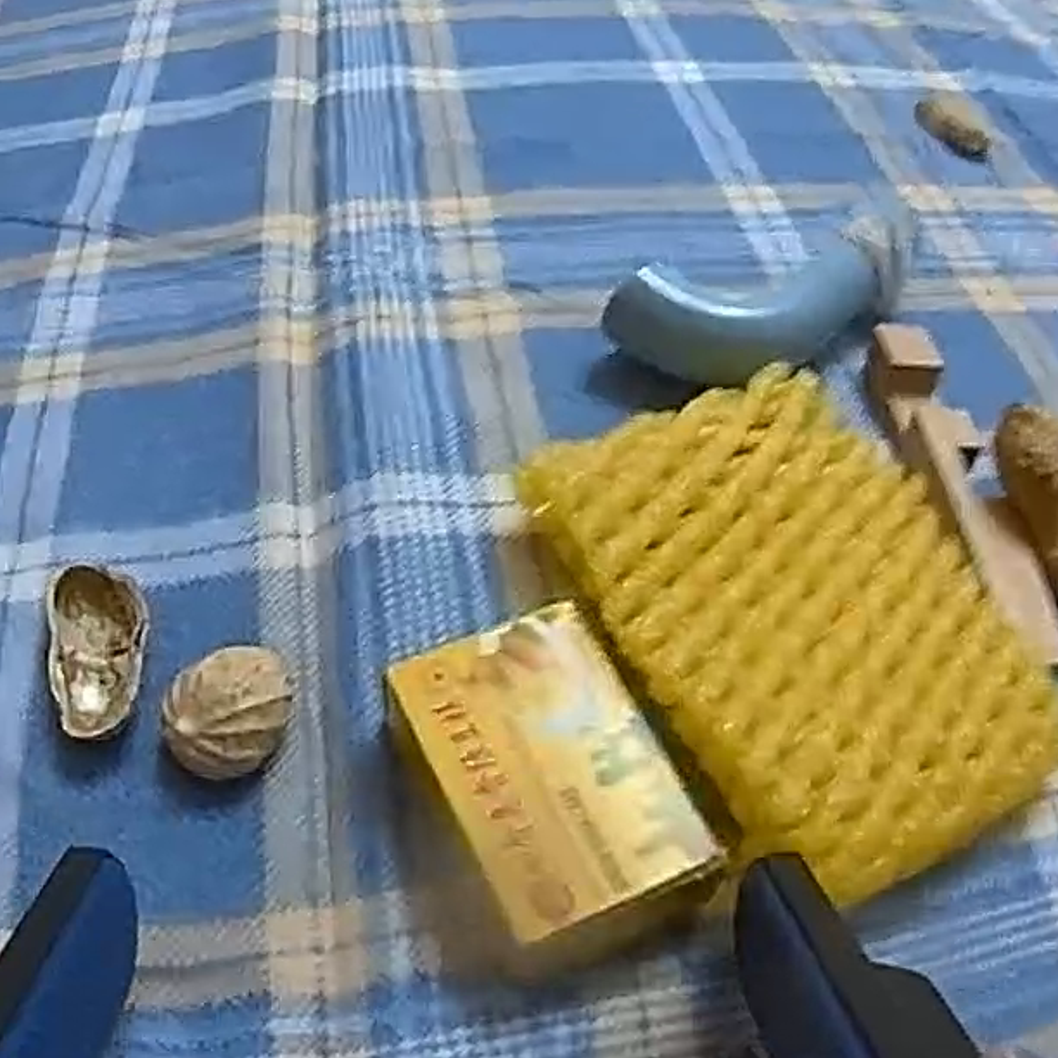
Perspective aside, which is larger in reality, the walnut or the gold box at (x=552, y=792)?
gold box
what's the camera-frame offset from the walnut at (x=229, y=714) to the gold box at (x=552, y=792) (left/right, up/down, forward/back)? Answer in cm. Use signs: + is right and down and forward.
(+4.1, +0.7, -1.6)
